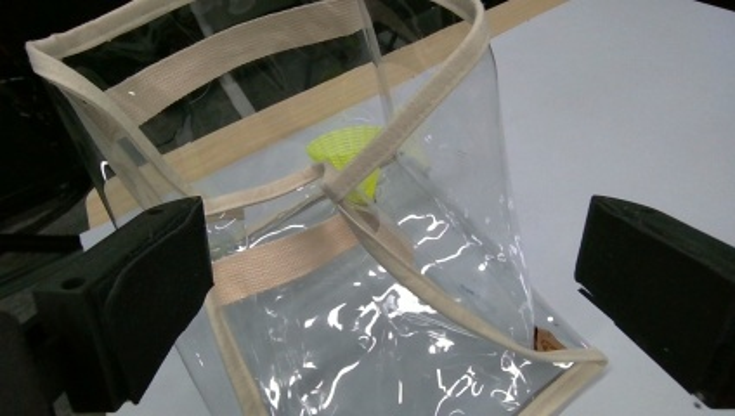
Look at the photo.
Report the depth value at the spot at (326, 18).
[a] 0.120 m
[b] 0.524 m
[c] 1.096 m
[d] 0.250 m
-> [d] 0.250 m
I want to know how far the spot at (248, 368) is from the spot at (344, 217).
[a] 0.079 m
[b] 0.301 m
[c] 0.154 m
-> [c] 0.154 m
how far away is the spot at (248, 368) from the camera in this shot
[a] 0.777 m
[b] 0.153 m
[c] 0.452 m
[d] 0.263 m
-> [d] 0.263 m
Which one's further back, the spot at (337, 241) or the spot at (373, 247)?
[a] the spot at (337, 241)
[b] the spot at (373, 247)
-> [a] the spot at (337, 241)
